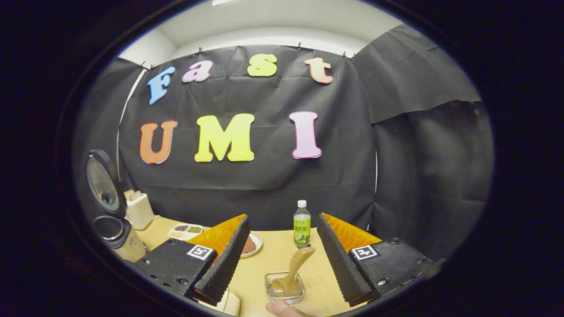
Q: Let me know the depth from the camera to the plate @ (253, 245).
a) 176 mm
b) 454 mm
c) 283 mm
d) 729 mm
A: b
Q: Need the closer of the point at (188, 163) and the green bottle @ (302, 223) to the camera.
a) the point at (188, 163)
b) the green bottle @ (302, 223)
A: b
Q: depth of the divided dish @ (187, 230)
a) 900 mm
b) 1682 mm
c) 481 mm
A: c
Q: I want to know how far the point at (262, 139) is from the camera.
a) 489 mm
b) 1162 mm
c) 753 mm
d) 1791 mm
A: c
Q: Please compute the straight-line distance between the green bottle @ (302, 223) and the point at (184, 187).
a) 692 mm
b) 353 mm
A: a
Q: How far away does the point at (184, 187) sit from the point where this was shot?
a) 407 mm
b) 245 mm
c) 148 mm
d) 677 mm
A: d
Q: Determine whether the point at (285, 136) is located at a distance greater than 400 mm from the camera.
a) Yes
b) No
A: a
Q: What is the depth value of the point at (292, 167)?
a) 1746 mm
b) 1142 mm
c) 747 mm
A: c
